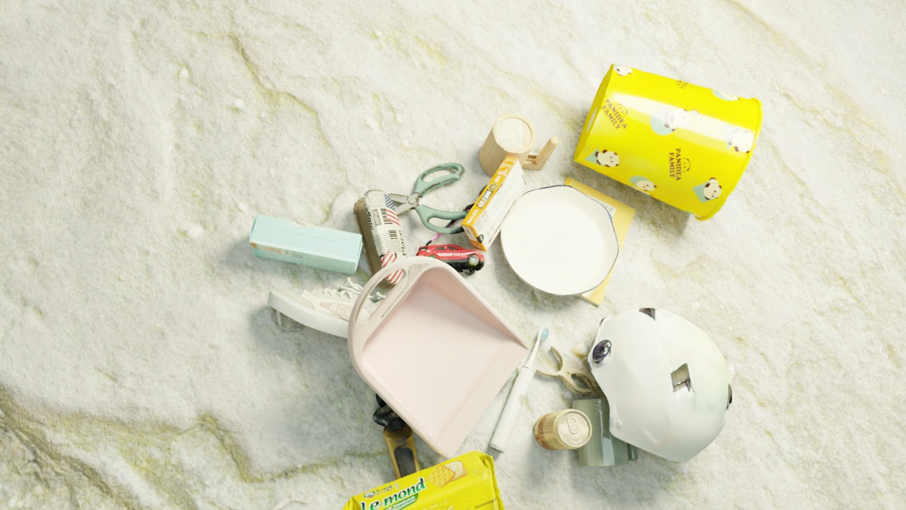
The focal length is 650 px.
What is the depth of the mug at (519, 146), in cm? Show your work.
Edges: (523, 117), (489, 176)
True span parallel to the image plane ≈ 12.0 cm
Span in pixels = √((523 − 489)² + (176 − 117)²) = 68 px
Depth = focal length × true span ÷ span in pixels = 650 × 12.0 ÷ 68 = 114.7 cm
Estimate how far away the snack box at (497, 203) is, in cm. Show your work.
Edges: (521, 165), (470, 242)
True span parallel to the image plane ≈ 15.5 cm
Span in pixels = √((521 − 470)² + (242 − 165)²) = 92 px
Depth = focal length × true span ÷ span in pixels = 650 × 15.5 ÷ 92 = 109.5 cm
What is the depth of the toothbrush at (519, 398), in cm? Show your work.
Edges: (544, 328), (494, 453)
True span parallel to the image plane ≈ 22.4 cm
Span in pixels = √((544 − 494)² + (453 − 328)²) = 135 px
Depth = focal length × true span ÷ span in pixels = 650 × 22.4 ÷ 135 = 107.9 cm
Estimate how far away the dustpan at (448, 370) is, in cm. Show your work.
Edges: (367, 282), (489, 405)
True span parallel to the image plane ≈ 25.2 cm
Span in pixels = √((489 − 367)² + (405 − 282)²) = 173 px
Depth = focal length × true span ÷ span in pixels = 650 × 25.2 ÷ 173 = 94.7 cm
